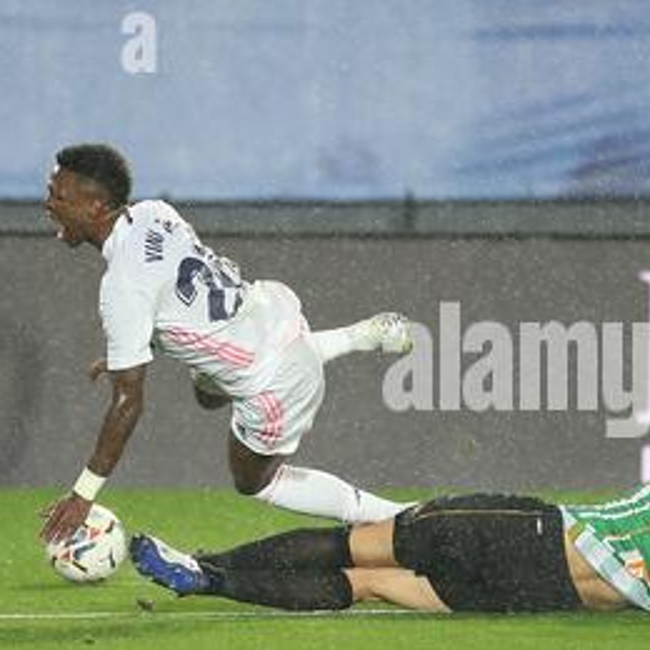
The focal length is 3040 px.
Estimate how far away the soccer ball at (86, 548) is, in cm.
1071.1
